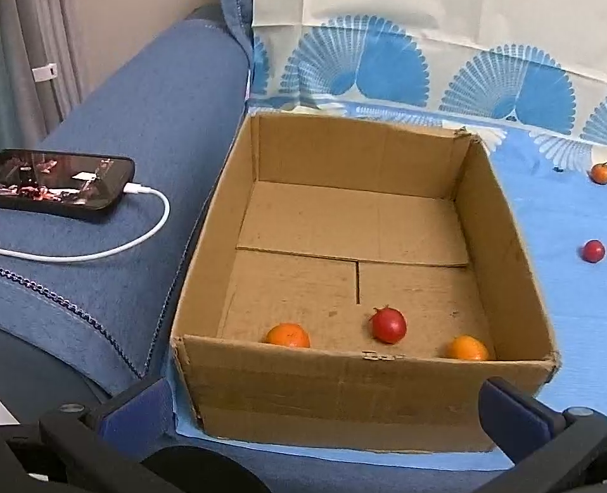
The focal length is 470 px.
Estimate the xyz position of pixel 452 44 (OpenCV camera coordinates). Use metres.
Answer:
(0.256, -0.358, 0.746)

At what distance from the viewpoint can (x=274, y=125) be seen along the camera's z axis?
1.840 feet

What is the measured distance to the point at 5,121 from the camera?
2.512 feet

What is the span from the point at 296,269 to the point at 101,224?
21.8 centimetres

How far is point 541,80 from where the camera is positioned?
757 millimetres

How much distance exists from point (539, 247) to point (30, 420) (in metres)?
0.639

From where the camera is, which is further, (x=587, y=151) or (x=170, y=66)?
(x=587, y=151)

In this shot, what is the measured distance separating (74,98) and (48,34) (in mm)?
190

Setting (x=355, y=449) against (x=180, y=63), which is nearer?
(x=355, y=449)

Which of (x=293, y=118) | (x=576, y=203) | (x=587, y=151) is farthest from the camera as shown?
(x=587, y=151)

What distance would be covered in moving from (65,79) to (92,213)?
0.802 m

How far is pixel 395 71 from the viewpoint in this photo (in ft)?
2.562

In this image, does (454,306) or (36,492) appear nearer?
(36,492)

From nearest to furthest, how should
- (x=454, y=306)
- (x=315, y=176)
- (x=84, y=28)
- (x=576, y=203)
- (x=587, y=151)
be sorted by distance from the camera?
(x=454, y=306) → (x=315, y=176) → (x=576, y=203) → (x=587, y=151) → (x=84, y=28)

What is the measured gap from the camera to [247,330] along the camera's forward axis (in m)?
0.439

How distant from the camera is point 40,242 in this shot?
0.330 metres

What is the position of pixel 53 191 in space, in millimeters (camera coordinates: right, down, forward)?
(-212, -48, 358)

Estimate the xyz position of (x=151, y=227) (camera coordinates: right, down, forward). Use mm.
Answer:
(-126, -16, 377)

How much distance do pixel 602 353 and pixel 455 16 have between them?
1.953 ft

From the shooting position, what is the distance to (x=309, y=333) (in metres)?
0.438

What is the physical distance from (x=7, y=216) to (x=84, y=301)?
114 mm

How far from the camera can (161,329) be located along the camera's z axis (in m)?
0.405

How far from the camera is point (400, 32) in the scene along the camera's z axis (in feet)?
2.438
